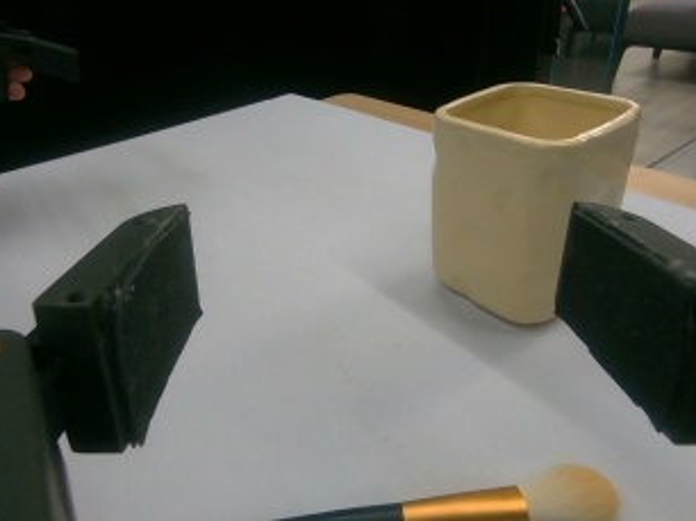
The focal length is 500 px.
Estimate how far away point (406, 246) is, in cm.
35.5
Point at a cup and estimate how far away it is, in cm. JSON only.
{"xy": [494, 199], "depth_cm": 24.0}
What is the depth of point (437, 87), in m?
1.517
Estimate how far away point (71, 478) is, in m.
0.218
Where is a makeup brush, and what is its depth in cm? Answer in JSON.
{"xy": [569, 494], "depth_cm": 18.0}
